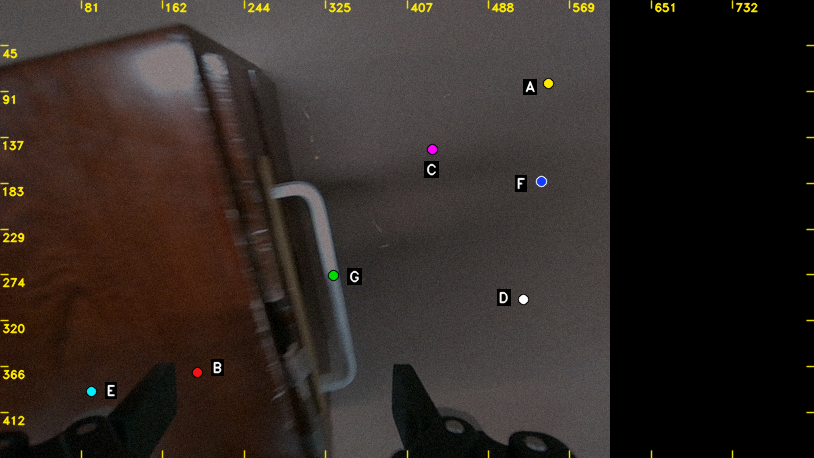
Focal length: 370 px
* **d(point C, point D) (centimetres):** 21.2
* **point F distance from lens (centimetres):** 38.5
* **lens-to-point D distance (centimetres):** 42.9
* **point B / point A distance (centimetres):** 39.9
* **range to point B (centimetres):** 22.4
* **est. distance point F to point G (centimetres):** 27.3
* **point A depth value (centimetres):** 35.3
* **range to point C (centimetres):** 37.9
